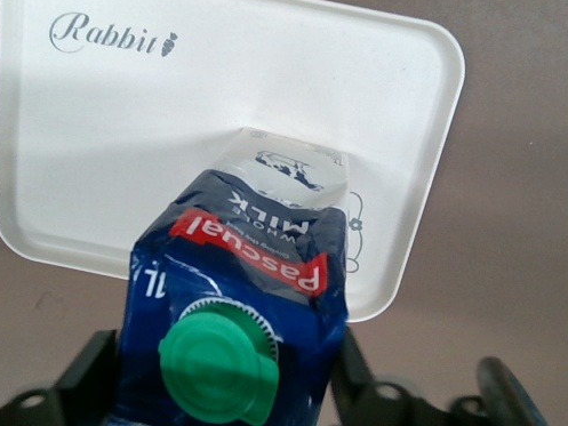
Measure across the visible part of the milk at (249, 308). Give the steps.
True size ≈ 6.6 cm
Opposite edges: (129, 282), (345, 329)
Size in the image = √((345 - 129)² + (329 - 282)²) = 221 px
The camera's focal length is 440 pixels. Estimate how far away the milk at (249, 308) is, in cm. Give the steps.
Distance = focal length × true size / size in the image = 440 × 6.6 / 221 = 13.1 cm
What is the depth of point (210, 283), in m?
0.126
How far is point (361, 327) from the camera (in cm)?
34.7
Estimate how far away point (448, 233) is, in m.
0.322
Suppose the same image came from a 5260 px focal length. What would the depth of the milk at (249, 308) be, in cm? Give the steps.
Distance = focal length × true size / size in the image = 5260 × 6.6 / 221 = 157.1 cm
